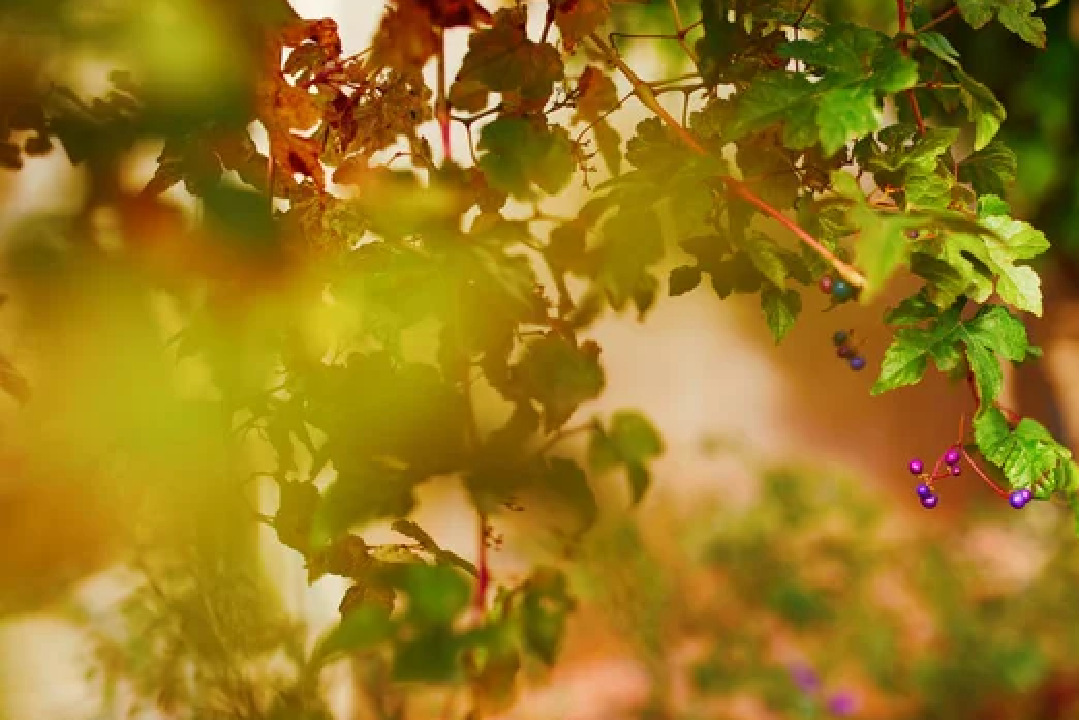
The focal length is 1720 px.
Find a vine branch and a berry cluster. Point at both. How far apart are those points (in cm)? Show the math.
Vine branch: at (728, 181), depth ≈ 91.5 cm
Berry cluster: at (956, 472), depth ≈ 104.1 cm
Offset across the image ≈ 22.0 cm
Depth offset = 104.1 - 91.5 = 12.6 cm
Straight-line distance = √(offset across the image² + depth offset²) = √(22.0² + 12.6²) = 25.4 cm
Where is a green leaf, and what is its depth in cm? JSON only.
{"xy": [854, 58], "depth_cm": 91.3}
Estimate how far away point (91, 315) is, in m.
0.78
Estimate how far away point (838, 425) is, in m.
3.18
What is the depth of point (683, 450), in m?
2.96
